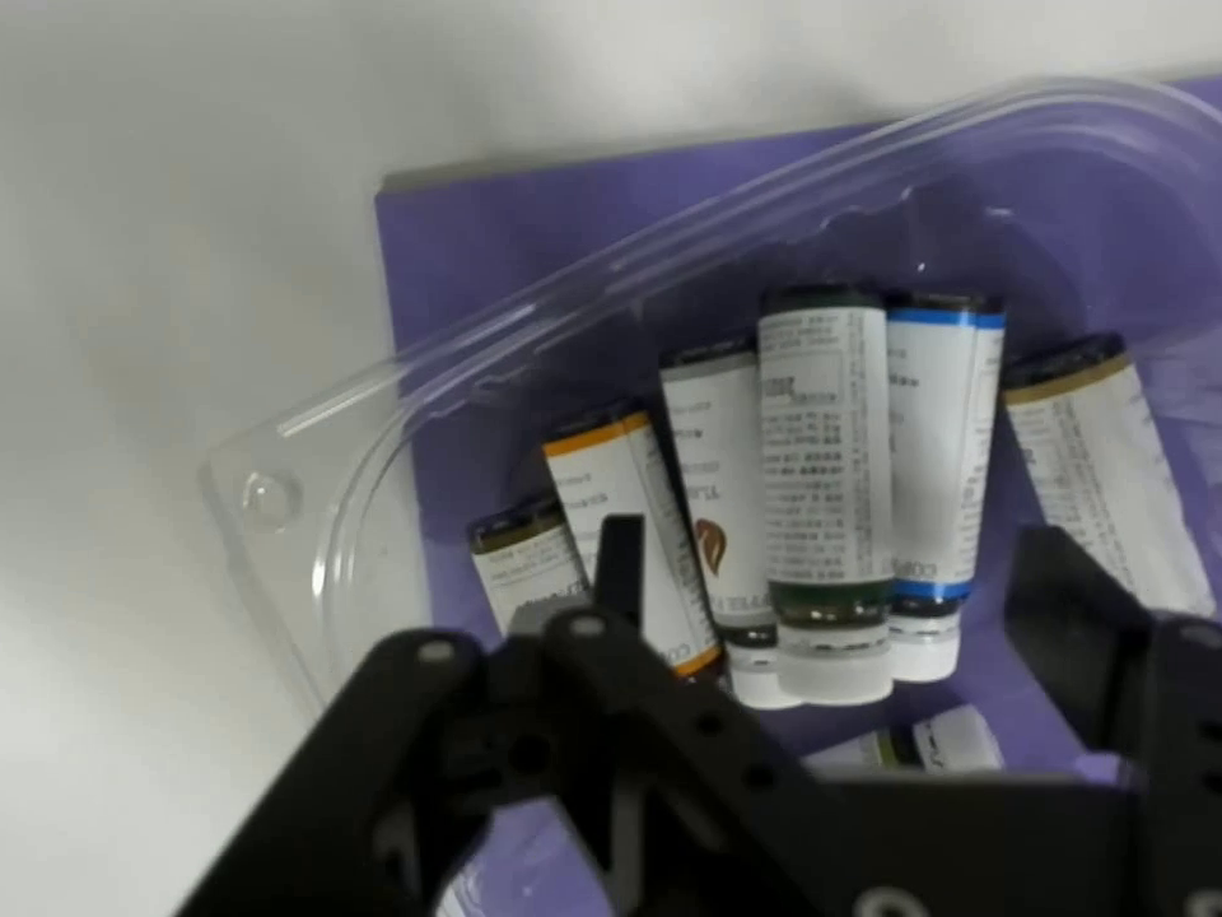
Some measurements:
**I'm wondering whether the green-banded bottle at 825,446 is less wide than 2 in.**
yes

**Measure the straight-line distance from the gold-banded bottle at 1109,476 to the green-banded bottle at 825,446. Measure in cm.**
5.3 cm

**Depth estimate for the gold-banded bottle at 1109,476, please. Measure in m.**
0.175 m

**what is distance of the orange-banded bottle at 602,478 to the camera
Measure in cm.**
19.3 cm

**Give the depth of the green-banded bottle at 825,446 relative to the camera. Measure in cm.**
18.2 cm

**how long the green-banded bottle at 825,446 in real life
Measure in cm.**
8.5 cm

